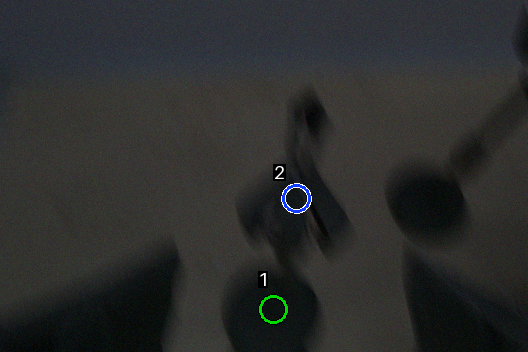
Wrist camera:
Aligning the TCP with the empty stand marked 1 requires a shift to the left.
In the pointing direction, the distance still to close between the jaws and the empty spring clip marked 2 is 4.1 cm.
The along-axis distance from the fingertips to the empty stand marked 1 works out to 11.8 cm.
